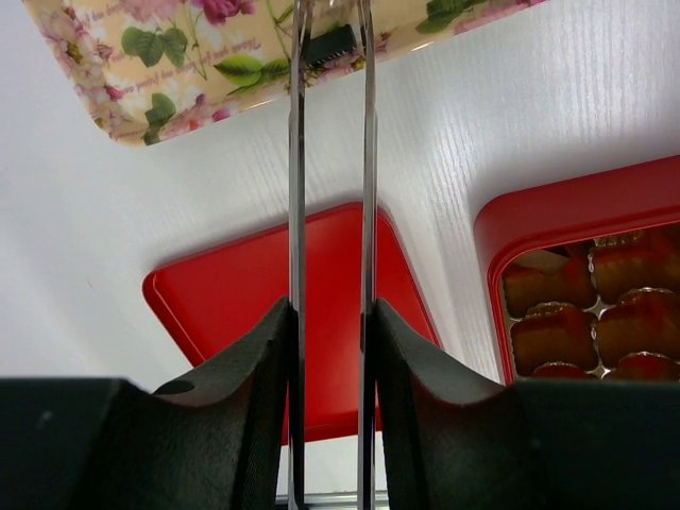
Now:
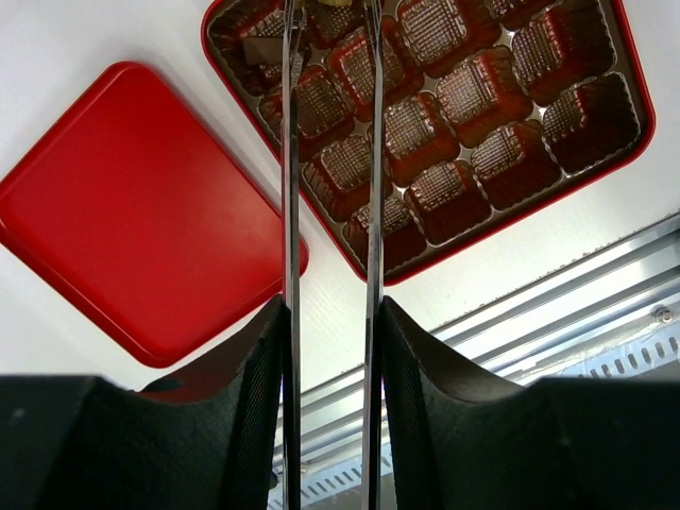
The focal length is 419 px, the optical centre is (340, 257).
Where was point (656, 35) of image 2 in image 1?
out of view
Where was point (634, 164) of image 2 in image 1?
out of view
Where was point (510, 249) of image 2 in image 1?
hidden
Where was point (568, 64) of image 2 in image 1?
out of view
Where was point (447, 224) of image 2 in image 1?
hidden
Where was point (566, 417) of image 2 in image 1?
on the gripper
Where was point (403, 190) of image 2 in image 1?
hidden
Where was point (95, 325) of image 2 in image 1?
hidden
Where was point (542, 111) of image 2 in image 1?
out of view
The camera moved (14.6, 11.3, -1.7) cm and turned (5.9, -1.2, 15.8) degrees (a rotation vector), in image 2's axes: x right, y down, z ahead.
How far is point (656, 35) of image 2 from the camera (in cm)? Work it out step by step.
Match in image 1: out of view, so can't triangulate
Depth ≈ 24.9 cm
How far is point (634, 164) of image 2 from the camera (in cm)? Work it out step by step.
Match in image 1: out of view, so can't triangulate
Depth ≈ 28.2 cm
